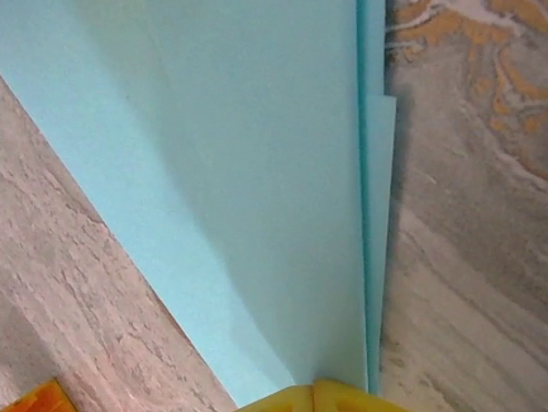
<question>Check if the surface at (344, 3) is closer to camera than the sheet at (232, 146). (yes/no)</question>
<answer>yes</answer>
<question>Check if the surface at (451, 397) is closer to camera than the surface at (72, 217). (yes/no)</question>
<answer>yes</answer>
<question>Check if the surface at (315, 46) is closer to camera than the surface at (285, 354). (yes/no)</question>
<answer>yes</answer>
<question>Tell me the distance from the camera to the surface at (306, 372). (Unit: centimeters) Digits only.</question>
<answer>9.3</answer>
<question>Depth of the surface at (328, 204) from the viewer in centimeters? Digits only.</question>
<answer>7.8</answer>
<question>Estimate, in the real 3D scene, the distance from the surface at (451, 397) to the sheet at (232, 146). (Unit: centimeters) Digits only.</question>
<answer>5.5</answer>
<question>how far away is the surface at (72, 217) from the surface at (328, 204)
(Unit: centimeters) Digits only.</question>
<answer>7.5</answer>
